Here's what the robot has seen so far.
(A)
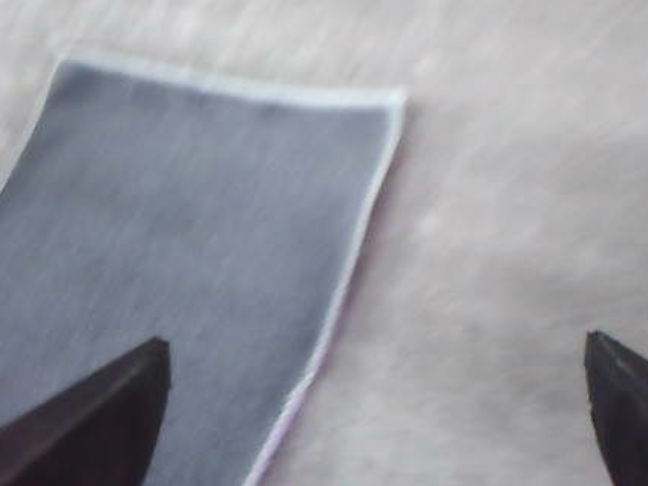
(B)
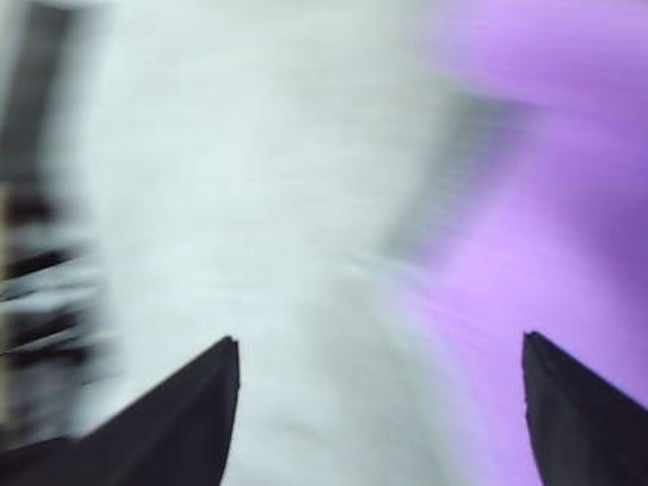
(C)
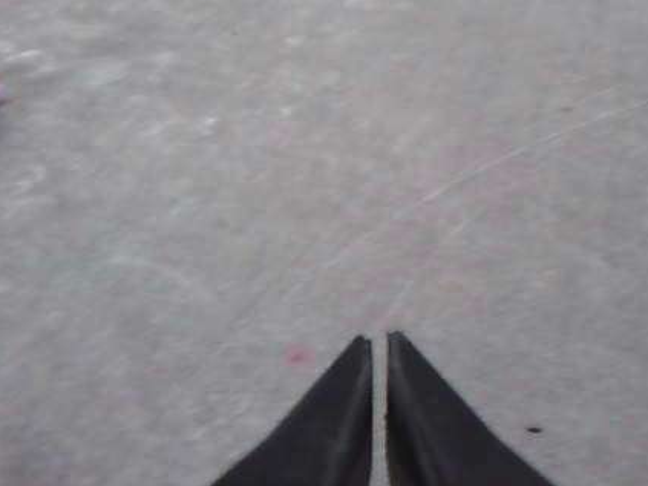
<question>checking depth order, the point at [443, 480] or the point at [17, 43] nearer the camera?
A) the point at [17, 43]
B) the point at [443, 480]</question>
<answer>B</answer>
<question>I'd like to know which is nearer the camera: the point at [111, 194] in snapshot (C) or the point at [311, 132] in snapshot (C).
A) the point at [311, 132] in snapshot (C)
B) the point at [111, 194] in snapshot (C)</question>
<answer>B</answer>
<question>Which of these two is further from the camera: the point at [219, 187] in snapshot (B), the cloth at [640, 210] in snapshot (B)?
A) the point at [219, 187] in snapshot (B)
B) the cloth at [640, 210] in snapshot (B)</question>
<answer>A</answer>
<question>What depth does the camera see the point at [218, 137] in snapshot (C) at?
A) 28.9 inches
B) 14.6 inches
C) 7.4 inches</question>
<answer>B</answer>
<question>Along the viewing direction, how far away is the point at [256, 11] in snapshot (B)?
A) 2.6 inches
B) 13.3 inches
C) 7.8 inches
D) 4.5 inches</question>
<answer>B</answer>
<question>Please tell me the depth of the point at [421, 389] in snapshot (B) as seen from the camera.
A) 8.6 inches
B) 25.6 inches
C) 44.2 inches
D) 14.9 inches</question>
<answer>A</answer>
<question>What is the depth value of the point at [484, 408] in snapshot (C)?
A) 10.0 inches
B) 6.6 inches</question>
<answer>A</answer>
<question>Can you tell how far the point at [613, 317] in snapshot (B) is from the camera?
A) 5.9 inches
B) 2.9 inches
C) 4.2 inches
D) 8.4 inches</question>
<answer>A</answer>
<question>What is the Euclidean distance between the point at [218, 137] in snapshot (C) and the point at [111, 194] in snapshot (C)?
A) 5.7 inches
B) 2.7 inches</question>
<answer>B</answer>
